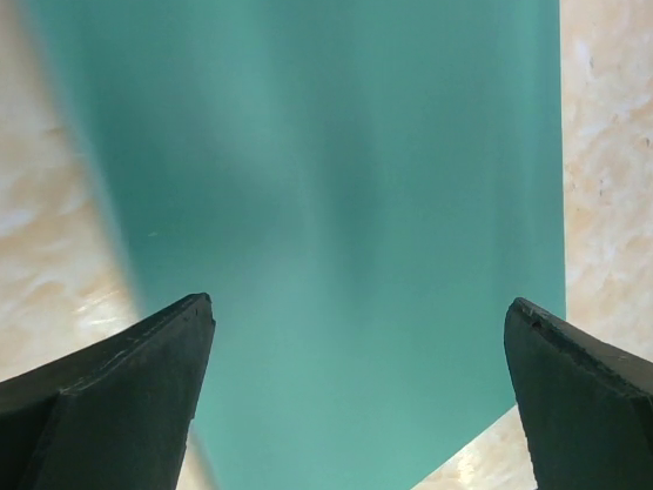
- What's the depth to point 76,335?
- Roughly 19.9 centimetres from the viewpoint.
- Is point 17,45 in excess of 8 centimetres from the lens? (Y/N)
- Y.
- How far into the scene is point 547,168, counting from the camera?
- It's about 28.7 centimetres away.
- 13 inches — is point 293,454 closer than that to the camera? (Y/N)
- Y.
